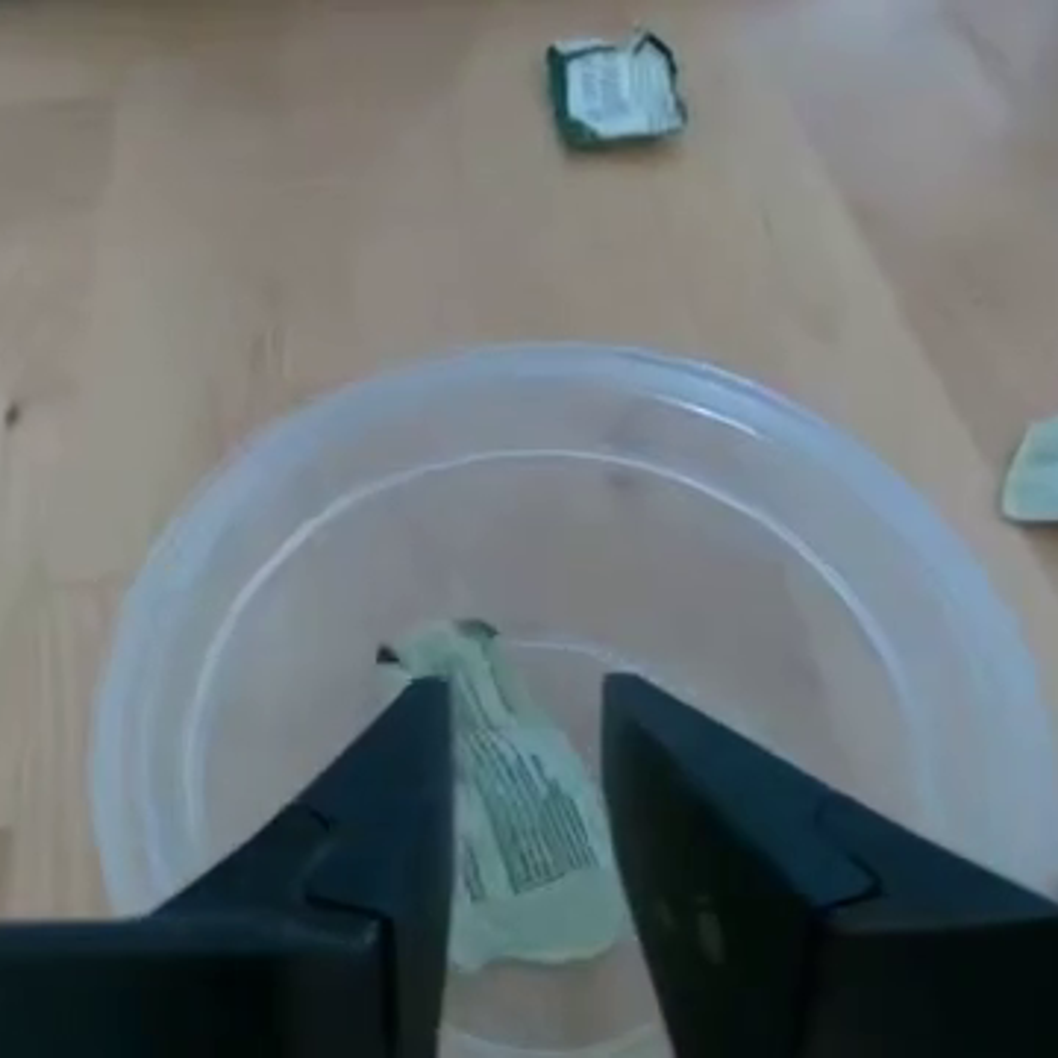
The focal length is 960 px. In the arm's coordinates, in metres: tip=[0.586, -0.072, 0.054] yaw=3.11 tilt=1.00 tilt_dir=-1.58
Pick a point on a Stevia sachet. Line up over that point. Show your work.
Stevia sachet: pixel (512, 824)
Where the gripper would land: (510, 793)
Gap right in the image ≈ 0.001 m
Gap up in the image ≈ -0.004 m
Image right, in the arm's axes = (cos(yaw), sin(yaw)) = (cos(3.11), sin(3.11)) = (-1.000, 0.032)
Image up, in the arm's axes = (-sin(yaw), cos(yaw)) = (-0.032, -1.000)
Move = gap right * image right + gap up * image up = 0.001 * (-1.000, 0.032) + (-0.004) * (-0.032, -1.000) = (-0.001, 0.004) m
Target = tip + move = (0.586, -0.072) + (-0.001, 0.004) = (0.585, -0.068) m
Length of the move = sqrt((-0.001)^2 + 0.004^2) = 0.004 m
Already lined up (within 0.02 m)? 0.004 < 0.02, so yes
